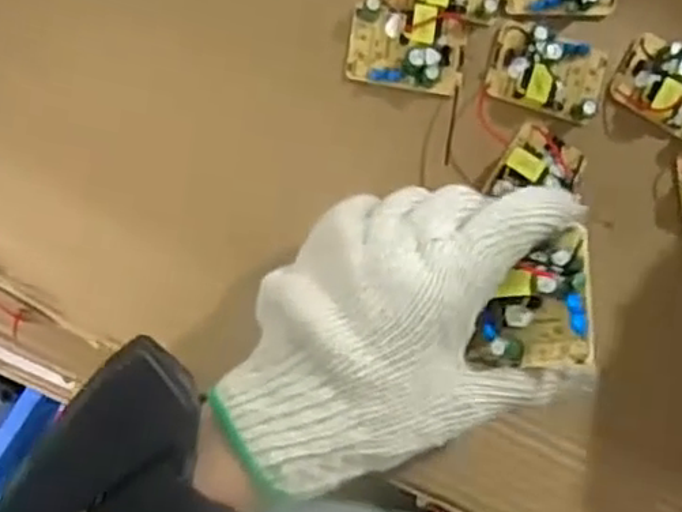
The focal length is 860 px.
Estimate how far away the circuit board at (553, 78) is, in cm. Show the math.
Edges: (491, 53), (604, 88)
True size ~ 5.4 cm
Apparent size = sqrt((604 - 491)**2 + (88 - 53)**2) = 118 px
Depth = focal length * true size / apparent size = 860 * 5.4 / 118 = 39.4 cm
